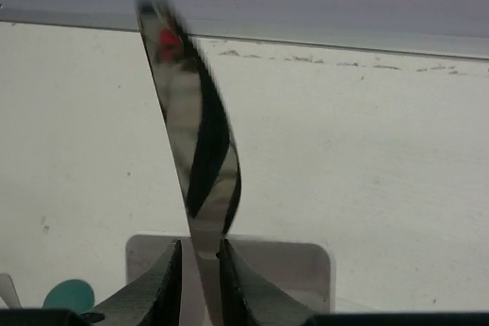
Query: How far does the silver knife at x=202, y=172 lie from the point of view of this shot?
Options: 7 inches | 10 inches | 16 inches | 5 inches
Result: 5 inches
